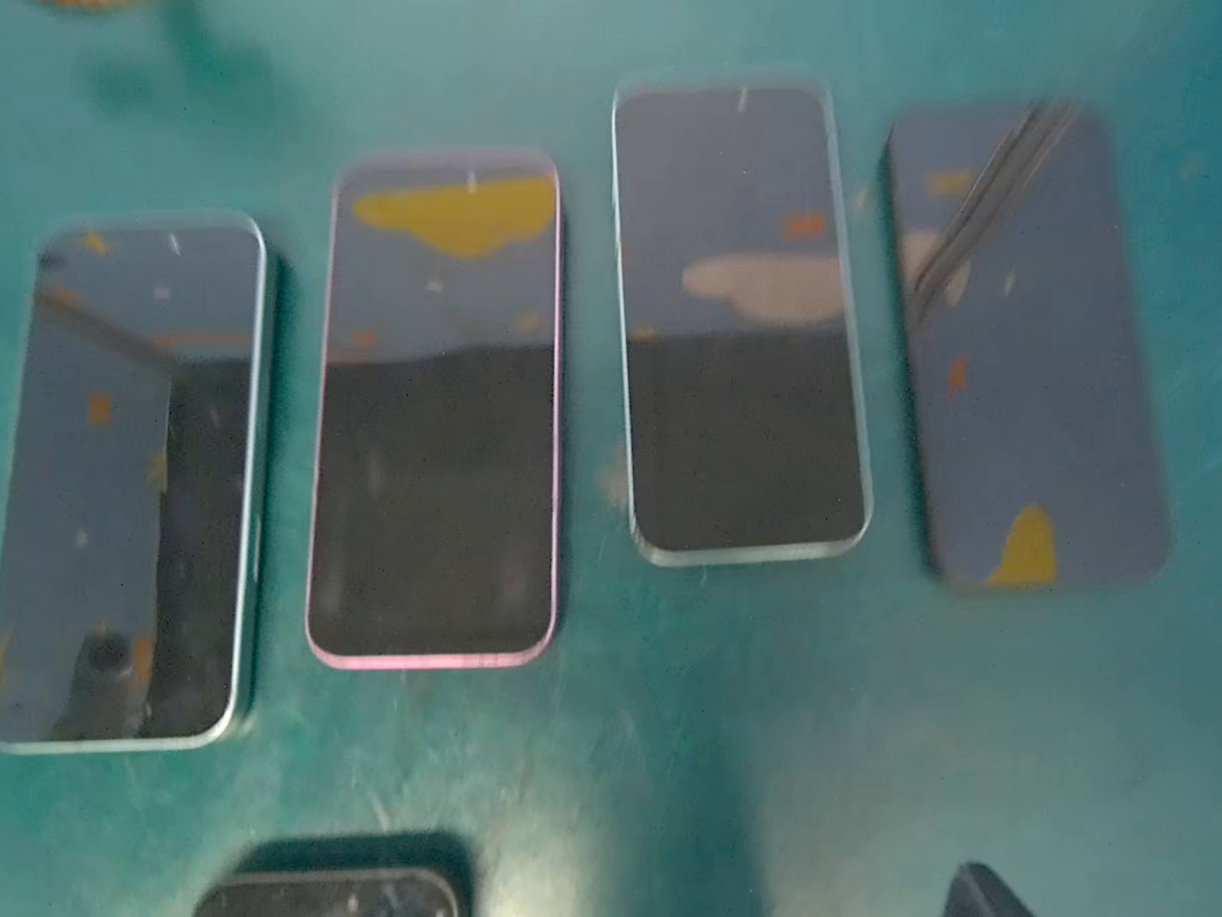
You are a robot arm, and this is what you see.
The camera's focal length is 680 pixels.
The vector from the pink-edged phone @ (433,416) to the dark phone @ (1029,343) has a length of 18.5 centimetres.
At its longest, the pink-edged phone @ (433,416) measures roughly 15.3 centimetres.
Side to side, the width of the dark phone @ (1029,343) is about 7.5 centimetres.
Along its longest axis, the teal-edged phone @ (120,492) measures 15.2 centimetres.
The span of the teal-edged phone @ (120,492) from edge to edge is 7.6 centimetres.
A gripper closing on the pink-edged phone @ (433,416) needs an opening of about 7.3 centimetres.
